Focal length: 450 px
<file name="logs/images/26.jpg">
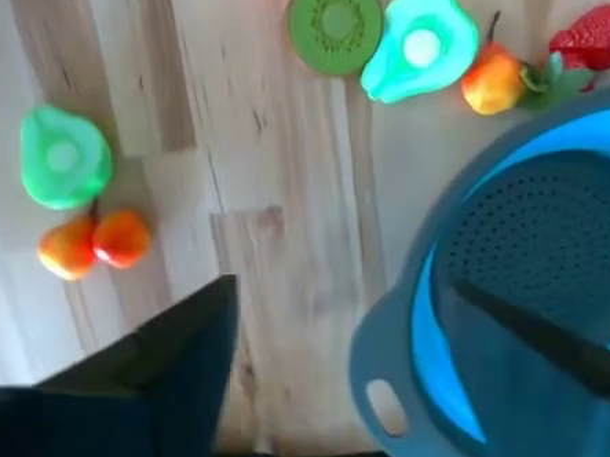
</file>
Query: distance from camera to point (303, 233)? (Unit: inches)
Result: 10.6 inches
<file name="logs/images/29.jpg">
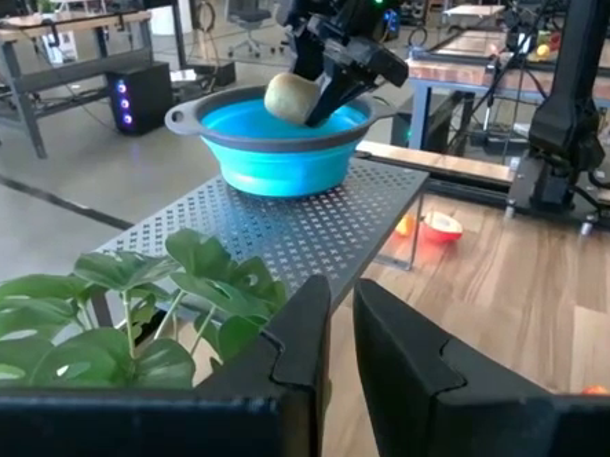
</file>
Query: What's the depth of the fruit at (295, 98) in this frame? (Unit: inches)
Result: 17.6 inches
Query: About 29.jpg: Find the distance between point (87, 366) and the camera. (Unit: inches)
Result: 6.9 inches
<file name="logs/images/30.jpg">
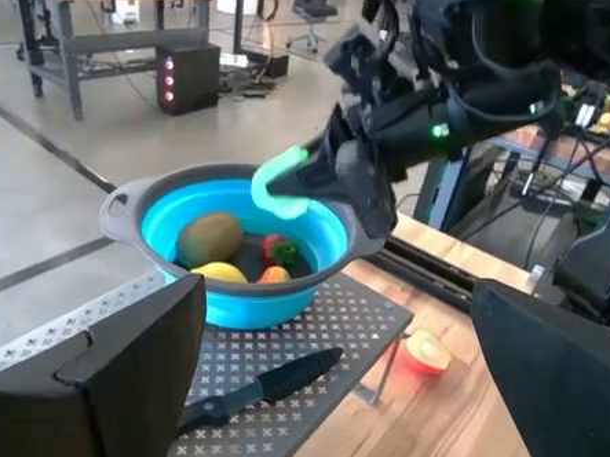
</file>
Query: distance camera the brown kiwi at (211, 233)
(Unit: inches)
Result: 16.4 inches
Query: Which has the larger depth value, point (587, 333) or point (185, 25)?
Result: Point (185, 25)
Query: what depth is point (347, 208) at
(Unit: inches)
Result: 16.3 inches
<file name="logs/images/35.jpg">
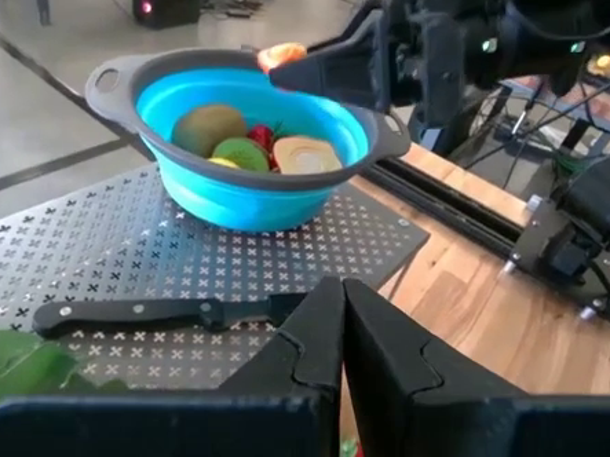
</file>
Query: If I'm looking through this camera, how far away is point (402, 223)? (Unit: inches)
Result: 15.8 inches
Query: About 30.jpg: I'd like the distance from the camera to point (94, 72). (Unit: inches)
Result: 125.3 inches
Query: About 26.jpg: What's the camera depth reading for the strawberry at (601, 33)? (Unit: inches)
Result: 8.7 inches
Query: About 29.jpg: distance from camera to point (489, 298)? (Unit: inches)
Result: 21.3 inches
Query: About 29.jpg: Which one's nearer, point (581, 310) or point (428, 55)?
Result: Point (581, 310)
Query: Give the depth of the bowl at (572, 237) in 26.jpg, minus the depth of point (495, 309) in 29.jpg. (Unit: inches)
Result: -10.2 inches
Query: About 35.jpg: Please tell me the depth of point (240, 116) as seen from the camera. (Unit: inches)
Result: 15.5 inches
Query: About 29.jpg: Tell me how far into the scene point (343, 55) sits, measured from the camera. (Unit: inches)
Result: 15.9 inches
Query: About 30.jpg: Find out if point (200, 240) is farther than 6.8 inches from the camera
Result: Yes
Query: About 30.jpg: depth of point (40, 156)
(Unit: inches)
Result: 102.6 inches
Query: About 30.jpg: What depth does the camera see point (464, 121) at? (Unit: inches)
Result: 11.4 inches
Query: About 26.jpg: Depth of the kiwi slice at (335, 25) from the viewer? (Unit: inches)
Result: 8.3 inches
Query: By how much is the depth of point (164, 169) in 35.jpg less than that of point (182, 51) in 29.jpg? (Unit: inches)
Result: 161.4 inches
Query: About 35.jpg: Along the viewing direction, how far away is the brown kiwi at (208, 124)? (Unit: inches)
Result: 14.4 inches
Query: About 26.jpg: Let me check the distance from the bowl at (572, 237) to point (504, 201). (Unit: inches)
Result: 1.9 inches
